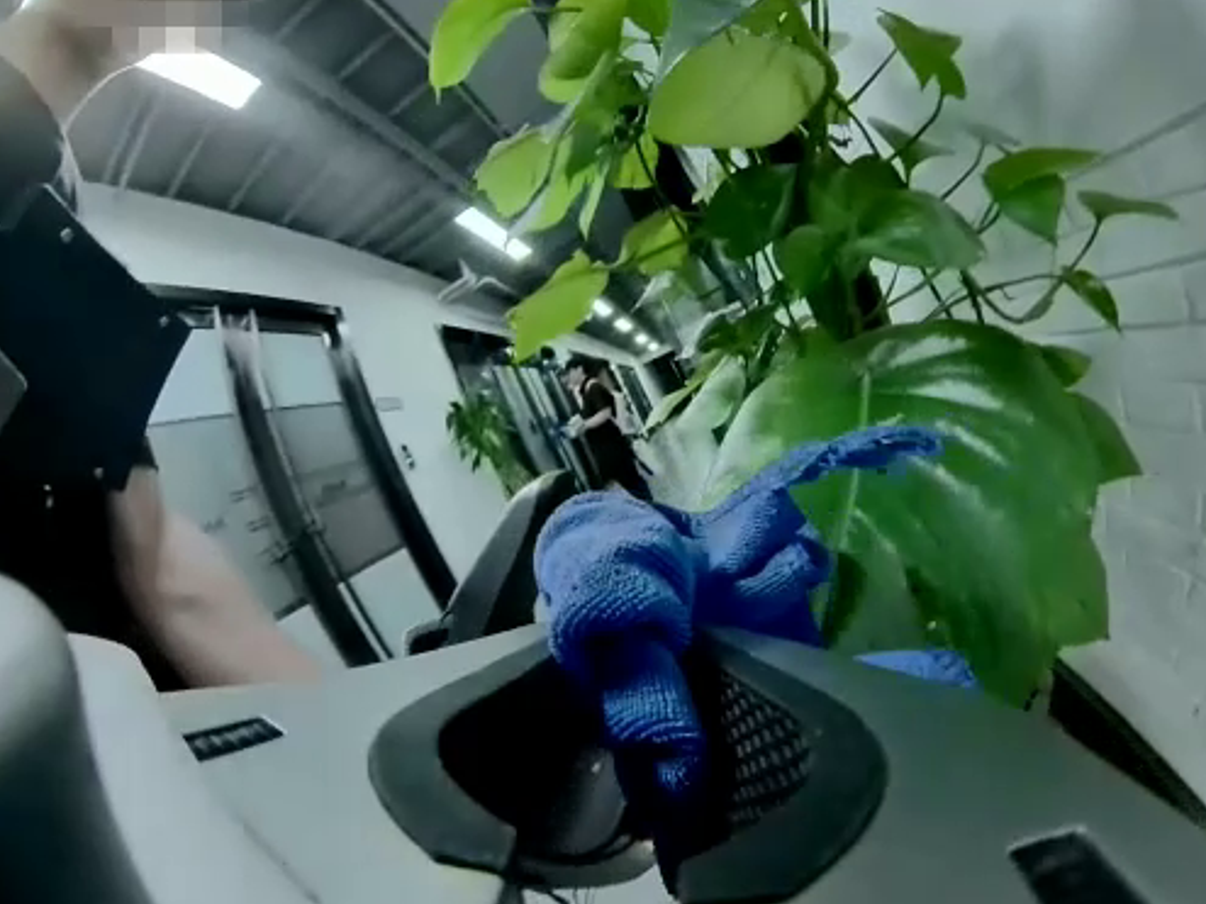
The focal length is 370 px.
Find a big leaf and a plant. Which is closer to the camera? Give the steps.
Big leaf: at (571, 291), depth ≈ 51.7 cm
Plant: at (819, 201), depth ≈ 29.0 cm
Compare the depths: 29.0 < 51.7
Closer: plant
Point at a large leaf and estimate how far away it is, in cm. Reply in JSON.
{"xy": [756, 101], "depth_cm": 13.5}
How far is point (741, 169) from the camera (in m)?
0.326
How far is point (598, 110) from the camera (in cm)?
32.2
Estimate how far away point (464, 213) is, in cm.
286.3
